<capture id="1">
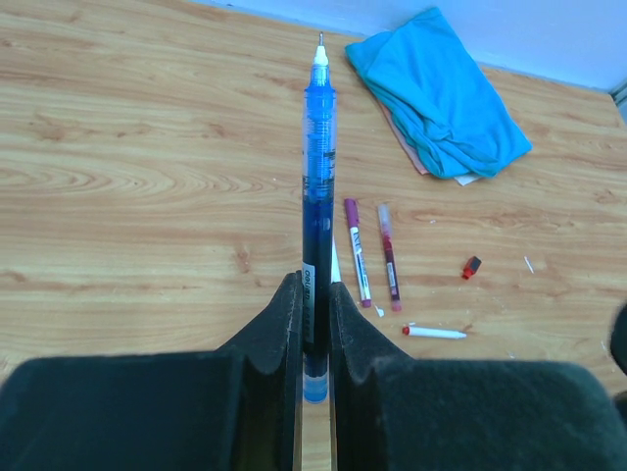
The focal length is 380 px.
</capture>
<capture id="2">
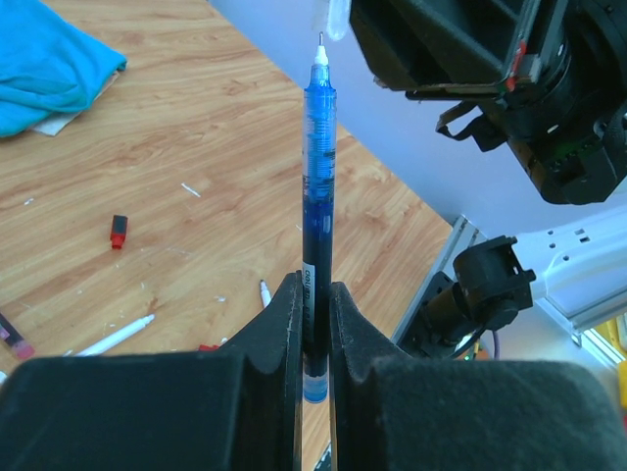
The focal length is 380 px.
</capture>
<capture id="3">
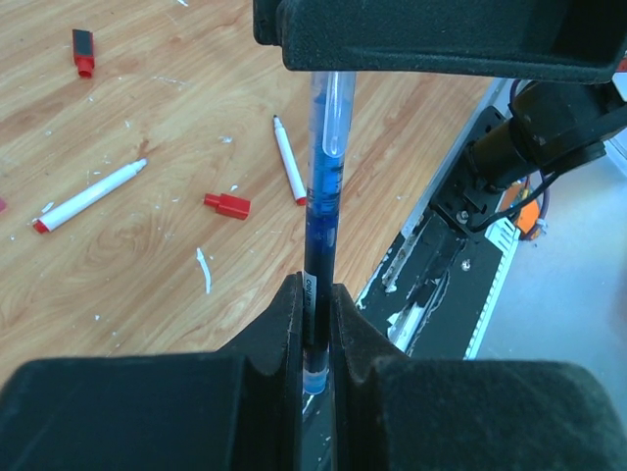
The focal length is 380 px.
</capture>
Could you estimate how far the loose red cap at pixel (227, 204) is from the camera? 28.7cm
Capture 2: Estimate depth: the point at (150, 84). 52.4cm
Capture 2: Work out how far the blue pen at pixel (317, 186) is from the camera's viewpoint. 11.0cm
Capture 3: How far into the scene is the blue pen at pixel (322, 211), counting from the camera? 10.9cm
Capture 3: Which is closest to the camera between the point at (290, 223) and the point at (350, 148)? The point at (290, 223)
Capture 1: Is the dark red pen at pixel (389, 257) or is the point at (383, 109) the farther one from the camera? The point at (383, 109)
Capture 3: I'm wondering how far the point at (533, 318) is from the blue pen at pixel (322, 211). 39.3cm
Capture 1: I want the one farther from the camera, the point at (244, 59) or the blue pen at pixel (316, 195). The point at (244, 59)
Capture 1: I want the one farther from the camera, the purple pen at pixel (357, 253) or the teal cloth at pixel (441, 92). The teal cloth
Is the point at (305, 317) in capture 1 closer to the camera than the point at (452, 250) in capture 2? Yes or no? Yes
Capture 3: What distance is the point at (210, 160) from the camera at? 30.4cm
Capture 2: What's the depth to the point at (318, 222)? 11.3cm
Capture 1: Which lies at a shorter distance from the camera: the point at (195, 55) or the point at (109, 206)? The point at (109, 206)
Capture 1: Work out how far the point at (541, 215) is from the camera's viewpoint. 59.4cm
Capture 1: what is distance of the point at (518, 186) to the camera 60.8cm
